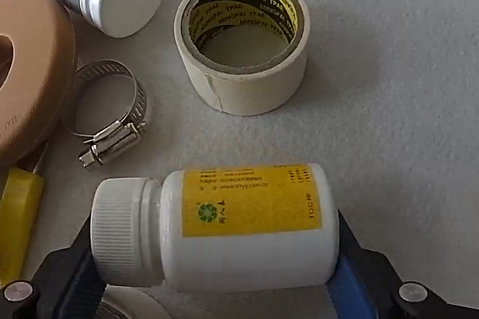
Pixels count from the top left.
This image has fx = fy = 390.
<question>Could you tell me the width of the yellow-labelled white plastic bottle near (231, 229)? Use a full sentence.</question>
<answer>The width of the yellow-labelled white plastic bottle near (231, 229) is 0.031 metres.</answer>
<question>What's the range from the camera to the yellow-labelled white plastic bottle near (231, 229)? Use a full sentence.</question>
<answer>Looking through the camera, the yellow-labelled white plastic bottle near (231, 229) is about 0.089 metres away.</answer>
